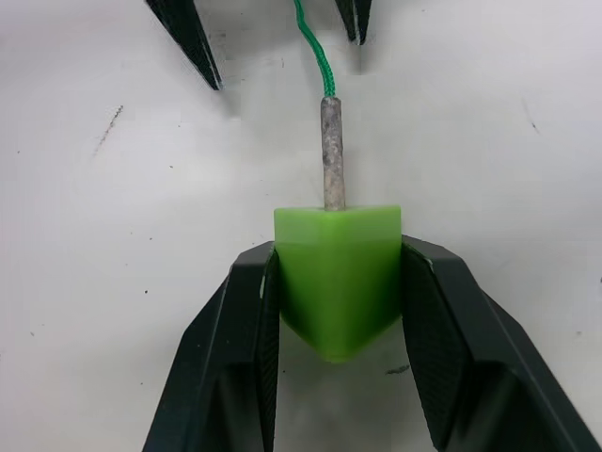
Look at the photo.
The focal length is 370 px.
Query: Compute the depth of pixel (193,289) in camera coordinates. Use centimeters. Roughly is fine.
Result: The camera is 10 cm from pixel (193,289).
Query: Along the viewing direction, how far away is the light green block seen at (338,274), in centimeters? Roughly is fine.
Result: Roughly 7 cm.
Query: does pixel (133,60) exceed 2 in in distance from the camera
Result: Yes
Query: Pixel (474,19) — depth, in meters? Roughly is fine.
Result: It's roughly 0.12 m from the lens.
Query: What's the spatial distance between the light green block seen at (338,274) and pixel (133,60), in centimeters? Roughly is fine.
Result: Straight line: 10 cm.
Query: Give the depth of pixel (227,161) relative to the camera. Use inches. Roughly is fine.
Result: That's 4 in.
